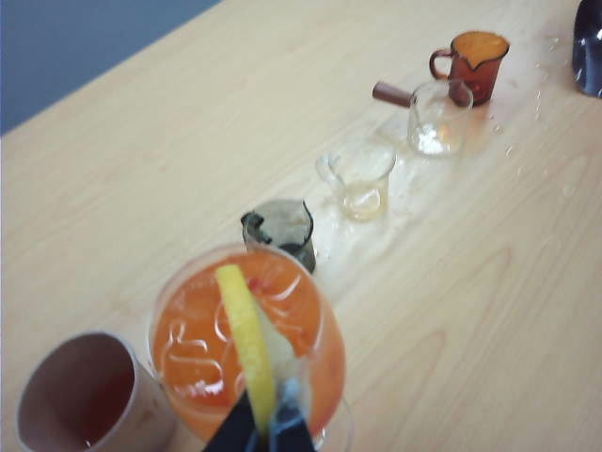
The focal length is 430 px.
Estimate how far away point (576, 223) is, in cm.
39.1
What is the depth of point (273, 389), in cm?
8.8
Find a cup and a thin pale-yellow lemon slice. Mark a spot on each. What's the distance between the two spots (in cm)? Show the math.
Cup: at (475, 52), depth ≈ 48.1 cm
Thin pale-yellow lemon slice: at (237, 298), depth ≈ 10.1 cm
Difference in the image plane ≈ 29.4 cm
Depth difference = 48.1 - 10.1 = 38.0 cm
Distance = sqrt(difference in the image plane^2 + depth difference^2) = sqrt(29.4^2 + 38.0^2) = 48.0 cm
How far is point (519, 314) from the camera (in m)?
0.347
